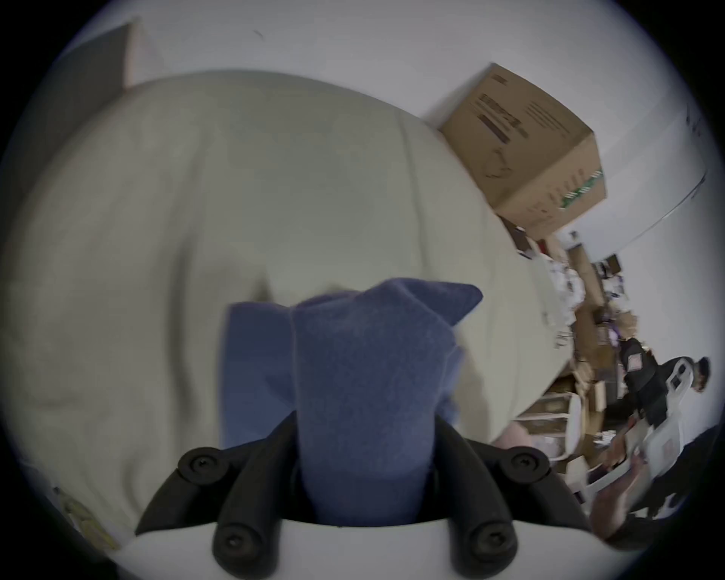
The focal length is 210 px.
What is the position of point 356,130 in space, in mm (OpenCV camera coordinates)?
(-15, -397, 438)

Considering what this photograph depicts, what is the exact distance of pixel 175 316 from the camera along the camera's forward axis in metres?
0.148

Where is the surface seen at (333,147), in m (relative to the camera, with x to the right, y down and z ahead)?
(-0.057, -0.280, 0.358)

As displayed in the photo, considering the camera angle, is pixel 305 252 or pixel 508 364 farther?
pixel 508 364

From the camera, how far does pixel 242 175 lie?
0.241 meters

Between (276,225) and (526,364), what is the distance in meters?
0.573

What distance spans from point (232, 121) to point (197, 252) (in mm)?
313

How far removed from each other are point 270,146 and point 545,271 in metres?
0.893

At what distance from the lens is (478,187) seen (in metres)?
0.684

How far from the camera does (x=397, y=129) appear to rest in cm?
57.5

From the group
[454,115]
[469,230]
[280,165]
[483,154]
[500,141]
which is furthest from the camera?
[454,115]

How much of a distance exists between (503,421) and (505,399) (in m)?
0.042

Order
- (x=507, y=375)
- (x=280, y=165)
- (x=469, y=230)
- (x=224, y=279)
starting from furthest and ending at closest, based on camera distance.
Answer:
(x=469, y=230)
(x=507, y=375)
(x=280, y=165)
(x=224, y=279)

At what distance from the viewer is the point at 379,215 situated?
32.6 cm

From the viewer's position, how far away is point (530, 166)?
0.488 m

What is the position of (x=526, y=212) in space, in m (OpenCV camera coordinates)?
(0.628, -0.302, 0.630)

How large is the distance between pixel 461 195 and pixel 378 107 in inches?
19.42

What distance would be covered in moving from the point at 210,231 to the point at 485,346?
0.440 meters

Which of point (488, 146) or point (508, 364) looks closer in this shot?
point (508, 364)

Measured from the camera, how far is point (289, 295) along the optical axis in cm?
21.1

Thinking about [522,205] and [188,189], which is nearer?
[188,189]

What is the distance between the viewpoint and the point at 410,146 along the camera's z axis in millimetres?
542

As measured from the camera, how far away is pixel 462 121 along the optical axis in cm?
70.8
